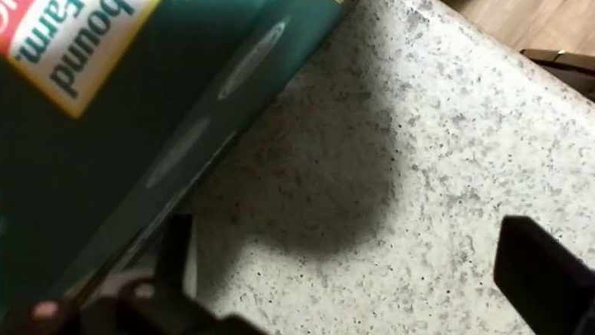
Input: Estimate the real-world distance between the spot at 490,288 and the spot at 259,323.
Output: 0.196m
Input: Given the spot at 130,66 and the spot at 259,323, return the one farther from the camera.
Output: the spot at 259,323
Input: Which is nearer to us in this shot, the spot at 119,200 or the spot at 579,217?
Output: the spot at 119,200
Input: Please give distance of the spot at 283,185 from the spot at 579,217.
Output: 0.224m
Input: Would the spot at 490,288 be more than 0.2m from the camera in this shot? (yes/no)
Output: yes
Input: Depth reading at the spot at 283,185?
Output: 0.468m
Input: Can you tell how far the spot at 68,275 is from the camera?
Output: 0.192m
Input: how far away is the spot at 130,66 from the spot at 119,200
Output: 0.044m
